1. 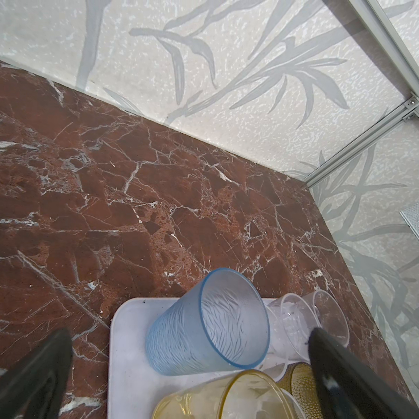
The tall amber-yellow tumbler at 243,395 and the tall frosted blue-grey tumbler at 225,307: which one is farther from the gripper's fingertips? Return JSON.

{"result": "tall frosted blue-grey tumbler"}

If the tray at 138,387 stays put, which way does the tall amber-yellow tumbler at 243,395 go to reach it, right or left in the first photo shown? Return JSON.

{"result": "left"}

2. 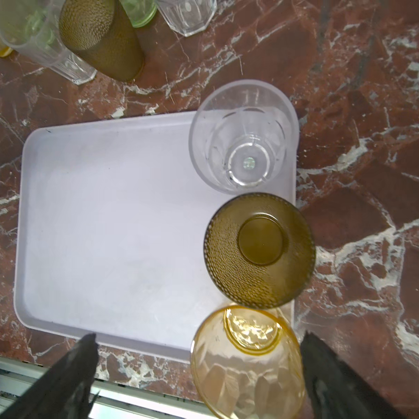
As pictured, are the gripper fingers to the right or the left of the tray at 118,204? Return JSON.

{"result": "right"}

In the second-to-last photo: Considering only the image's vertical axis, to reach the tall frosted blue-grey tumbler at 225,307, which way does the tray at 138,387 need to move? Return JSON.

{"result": "up"}

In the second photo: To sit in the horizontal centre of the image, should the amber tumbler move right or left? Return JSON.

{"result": "right"}

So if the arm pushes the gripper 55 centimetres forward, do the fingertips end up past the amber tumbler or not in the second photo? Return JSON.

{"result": true}

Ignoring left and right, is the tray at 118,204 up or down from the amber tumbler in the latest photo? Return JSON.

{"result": "down"}

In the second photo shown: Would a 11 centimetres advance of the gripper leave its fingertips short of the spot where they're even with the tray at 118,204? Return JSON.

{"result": true}

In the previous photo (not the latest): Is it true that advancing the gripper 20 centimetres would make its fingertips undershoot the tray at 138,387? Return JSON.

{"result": false}

